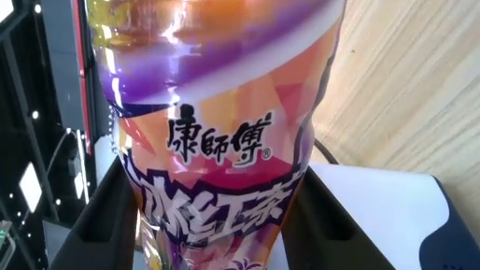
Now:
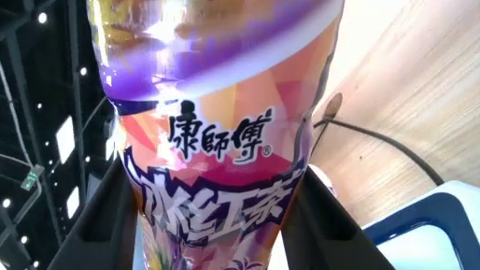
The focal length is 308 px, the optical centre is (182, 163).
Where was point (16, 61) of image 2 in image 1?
out of view
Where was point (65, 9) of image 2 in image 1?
[3, 58]
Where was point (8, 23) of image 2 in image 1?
out of view
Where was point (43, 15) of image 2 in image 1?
out of view
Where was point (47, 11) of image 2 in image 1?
out of view
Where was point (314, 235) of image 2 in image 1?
on the gripper
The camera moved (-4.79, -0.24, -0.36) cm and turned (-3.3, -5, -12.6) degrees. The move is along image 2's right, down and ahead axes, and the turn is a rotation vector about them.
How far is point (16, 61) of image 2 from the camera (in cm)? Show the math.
Same point in image 1: out of view, so can't triangulate
Depth ≈ 352.3 cm
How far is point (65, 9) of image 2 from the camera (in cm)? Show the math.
Same point in image 1: (3, 58)
Lens distortion: small
Without the rotation = (3, 58) rotated by (3.3, 5, 12.6) degrees = (61, 9)
Parallax in x = 61 - 65 = -4 px, too small to triangulate
Depth ≈ 374.7 cm
